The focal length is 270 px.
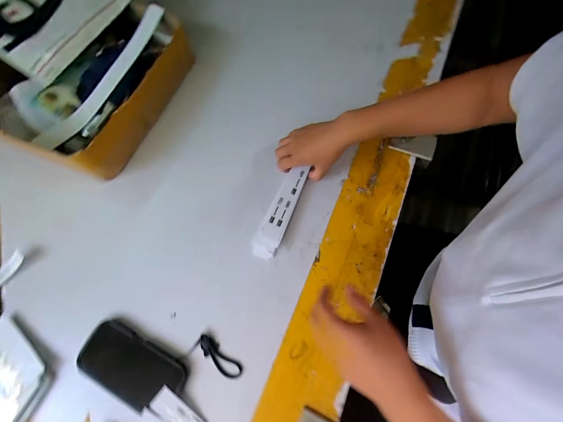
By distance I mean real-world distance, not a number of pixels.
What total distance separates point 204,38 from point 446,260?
2.504 ft

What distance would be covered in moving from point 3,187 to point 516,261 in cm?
79.0

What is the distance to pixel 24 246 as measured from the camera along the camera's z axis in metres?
0.474

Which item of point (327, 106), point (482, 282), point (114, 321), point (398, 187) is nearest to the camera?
point (482, 282)

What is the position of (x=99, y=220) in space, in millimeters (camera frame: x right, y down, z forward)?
(-353, 18, 519)

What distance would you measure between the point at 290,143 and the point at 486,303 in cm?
34.5

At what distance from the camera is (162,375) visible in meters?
0.395

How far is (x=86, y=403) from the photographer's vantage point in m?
0.393

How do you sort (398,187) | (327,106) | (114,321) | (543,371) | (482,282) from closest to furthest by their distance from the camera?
(543,371) → (482,282) → (114,321) → (398,187) → (327,106)

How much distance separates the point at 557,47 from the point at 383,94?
307 millimetres

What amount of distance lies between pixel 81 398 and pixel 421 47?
34.60 inches

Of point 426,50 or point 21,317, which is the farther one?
point 426,50

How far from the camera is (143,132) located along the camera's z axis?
529 mm

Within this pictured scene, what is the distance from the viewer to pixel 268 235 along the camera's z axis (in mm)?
455

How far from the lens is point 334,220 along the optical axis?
477 millimetres

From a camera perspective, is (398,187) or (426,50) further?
(426,50)

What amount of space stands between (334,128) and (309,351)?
1.138 feet

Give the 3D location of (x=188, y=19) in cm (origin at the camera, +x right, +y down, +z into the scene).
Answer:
(-23.9, -49.3, 69.0)

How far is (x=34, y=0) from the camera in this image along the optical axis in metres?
0.560

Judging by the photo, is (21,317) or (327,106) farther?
(327,106)

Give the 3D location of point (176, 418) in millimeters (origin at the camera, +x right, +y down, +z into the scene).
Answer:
(-148, 295, 377)

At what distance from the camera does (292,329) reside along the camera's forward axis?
16.81 inches

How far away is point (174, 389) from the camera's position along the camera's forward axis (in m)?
0.389
